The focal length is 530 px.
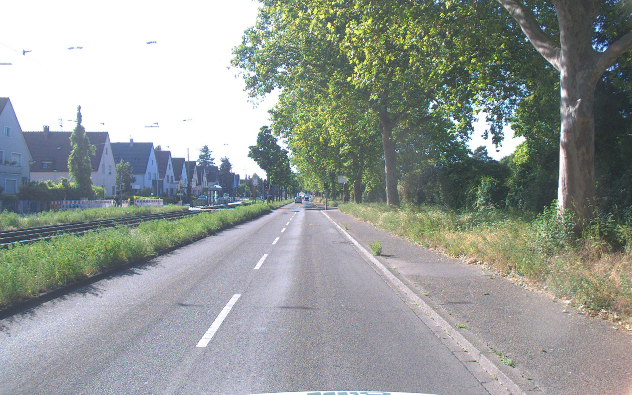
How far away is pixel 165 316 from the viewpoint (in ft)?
23.2

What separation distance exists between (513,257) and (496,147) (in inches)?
639

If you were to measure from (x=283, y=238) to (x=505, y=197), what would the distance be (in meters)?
14.7

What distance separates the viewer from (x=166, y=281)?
10.1 metres

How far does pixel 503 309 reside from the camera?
702 cm

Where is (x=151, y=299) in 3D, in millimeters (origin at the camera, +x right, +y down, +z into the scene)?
(-2635, 1555, 8237)

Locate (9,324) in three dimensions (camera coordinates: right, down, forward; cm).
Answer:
(-389, 155, 663)

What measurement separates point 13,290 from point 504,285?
7.44m

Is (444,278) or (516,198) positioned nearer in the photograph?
(444,278)

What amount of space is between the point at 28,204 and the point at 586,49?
52.2 metres

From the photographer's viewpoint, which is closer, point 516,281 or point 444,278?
point 516,281

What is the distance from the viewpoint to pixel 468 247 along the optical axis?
40.0ft

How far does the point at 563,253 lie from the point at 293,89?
758 inches

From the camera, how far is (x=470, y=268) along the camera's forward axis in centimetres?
1061

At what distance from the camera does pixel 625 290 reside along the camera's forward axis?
244 inches

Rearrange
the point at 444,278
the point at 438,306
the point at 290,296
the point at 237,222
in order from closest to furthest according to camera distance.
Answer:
the point at 438,306, the point at 290,296, the point at 444,278, the point at 237,222

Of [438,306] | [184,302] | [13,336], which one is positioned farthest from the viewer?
[184,302]

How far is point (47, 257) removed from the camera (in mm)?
9523

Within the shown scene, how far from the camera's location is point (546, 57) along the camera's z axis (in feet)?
32.5

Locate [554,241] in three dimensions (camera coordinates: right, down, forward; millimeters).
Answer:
(4138, 788, 9419)

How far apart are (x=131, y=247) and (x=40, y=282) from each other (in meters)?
3.98

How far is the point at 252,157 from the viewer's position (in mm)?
73842

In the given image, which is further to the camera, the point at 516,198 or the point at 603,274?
the point at 516,198
